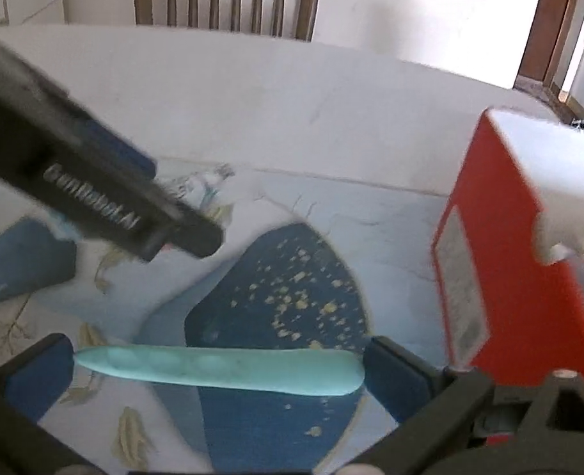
Operator: Give me the depth of point [296, 397]. Answer in a sentence.
Robot: Point [296, 397] is at a depth of 233 mm.
Operator: The open box at [507, 253] vs the long pale teal stick at [226, 369]: is the first one nearer the camera? Write 1 for yes and 0 for no.
Robot: 0
Operator: Guess how far point [500, 20] is from the lens. Answer in a sentence.
Robot: From the viewpoint of this photo, point [500, 20] is 1125 mm away.
Operator: Figure out whether point [47, 292] or point [149, 41] is nearer the camera. Answer in a sentence.
Robot: Looking at point [149, 41] and point [47, 292], the camera sits closer to point [47, 292].
